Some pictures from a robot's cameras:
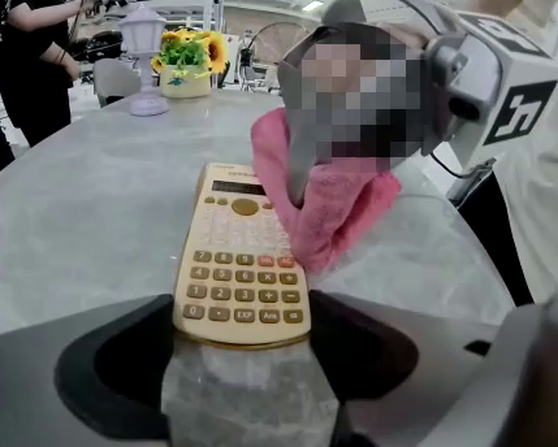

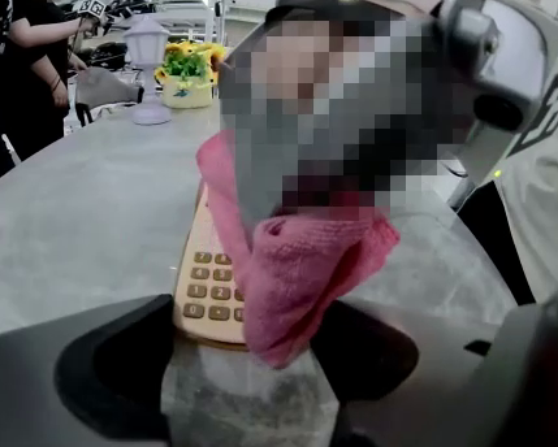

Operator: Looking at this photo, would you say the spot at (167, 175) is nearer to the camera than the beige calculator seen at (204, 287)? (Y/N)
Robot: N
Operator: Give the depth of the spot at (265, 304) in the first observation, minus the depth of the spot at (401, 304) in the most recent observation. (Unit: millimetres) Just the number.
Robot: -40
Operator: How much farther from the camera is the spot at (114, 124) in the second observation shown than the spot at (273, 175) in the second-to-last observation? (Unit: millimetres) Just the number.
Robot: 102
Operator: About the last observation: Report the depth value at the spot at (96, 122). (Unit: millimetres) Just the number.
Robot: 256
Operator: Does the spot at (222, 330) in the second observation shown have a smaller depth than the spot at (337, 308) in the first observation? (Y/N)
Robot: N
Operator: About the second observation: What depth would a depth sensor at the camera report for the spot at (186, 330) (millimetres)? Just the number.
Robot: 80
